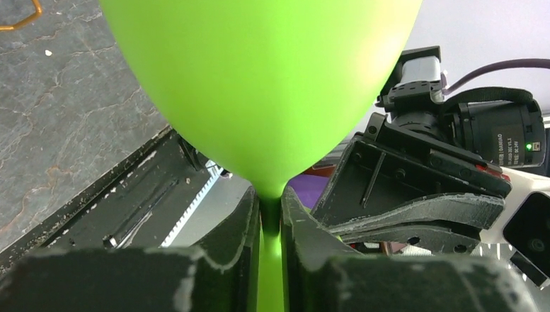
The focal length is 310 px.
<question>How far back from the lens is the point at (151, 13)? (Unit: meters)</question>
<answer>About 0.069 meters</answer>
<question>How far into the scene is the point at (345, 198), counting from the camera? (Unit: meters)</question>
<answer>About 0.180 meters</answer>
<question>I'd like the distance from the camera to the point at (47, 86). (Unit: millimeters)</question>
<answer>About 336 millimeters</answer>
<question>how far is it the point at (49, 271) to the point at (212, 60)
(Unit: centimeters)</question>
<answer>About 5.5 centimeters</answer>
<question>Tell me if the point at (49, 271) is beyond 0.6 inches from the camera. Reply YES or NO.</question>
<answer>YES</answer>
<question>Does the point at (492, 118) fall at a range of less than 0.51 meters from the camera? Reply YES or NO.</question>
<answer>YES</answer>
